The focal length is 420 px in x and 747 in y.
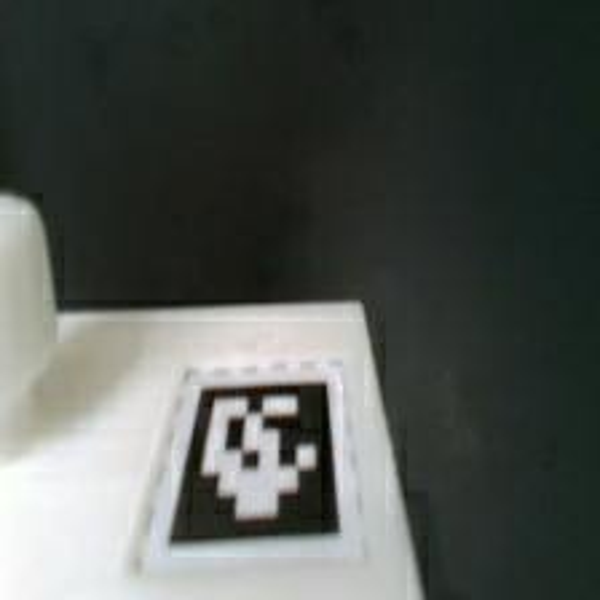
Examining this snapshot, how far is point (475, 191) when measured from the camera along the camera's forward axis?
12.0cm
